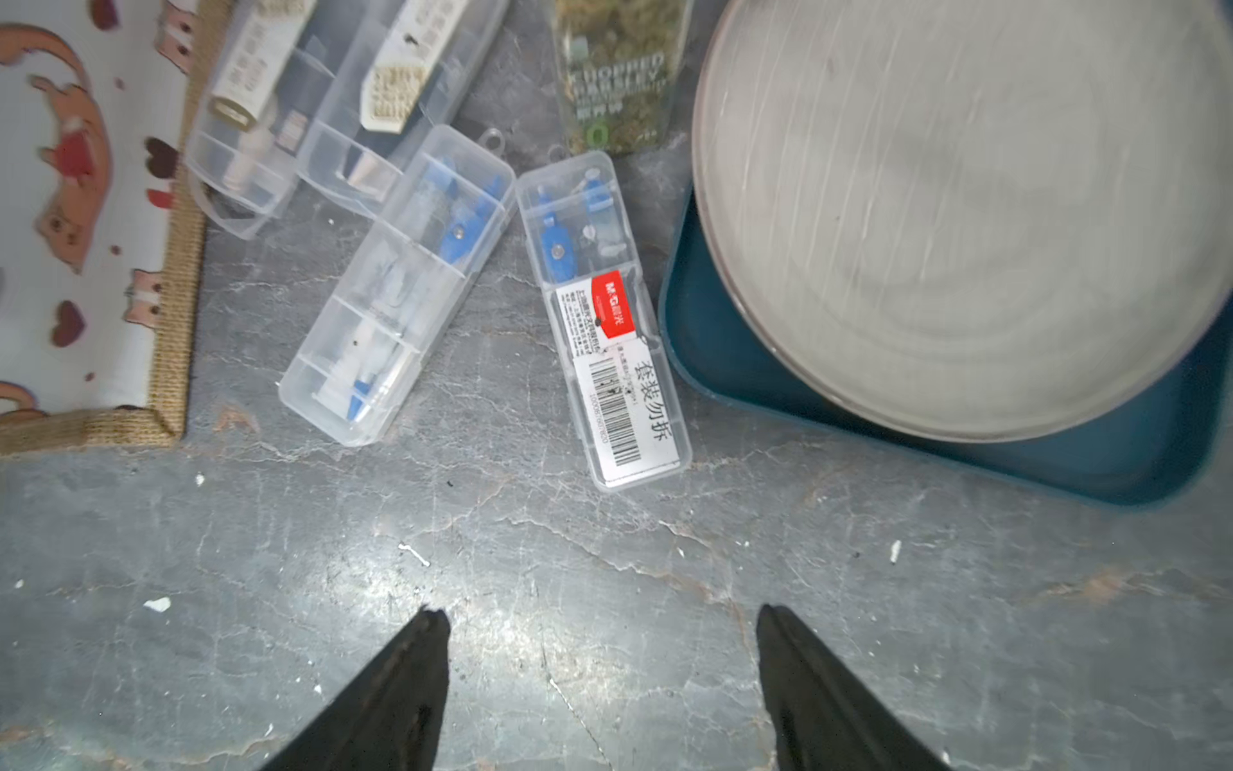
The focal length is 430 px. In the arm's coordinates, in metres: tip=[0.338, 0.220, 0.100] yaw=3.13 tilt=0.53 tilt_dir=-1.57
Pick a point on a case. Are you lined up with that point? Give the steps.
Case: pixel (580, 239)
Where the gripper would land: (607, 525)
Gap right in the image ≈ -0.012 m
Gap up in the image ≈ 0.111 m
Image right, in the arm's axes = (cos(yaw), sin(yaw)) = (cos(3.13), sin(3.13)) = (-1.000, 0.012)
Image up, in the arm's axes = (-sin(yaw), cos(yaw)) = (-0.012, -1.000)
Move = gap right × image right + gap up × image up = -0.012 × (-1.000, 0.012) + 0.111 × (-0.012, -1.000) = (0.011, -0.111) m
Goal = tip + move = (0.338, 0.220) + (0.011, -0.111) = (0.349, 0.109) m
Distance to move = √(0.011² + (-0.111)²) = 0.112 m
Lined up (within 0.02 m)? 0.112 ≥ 0.02, so no
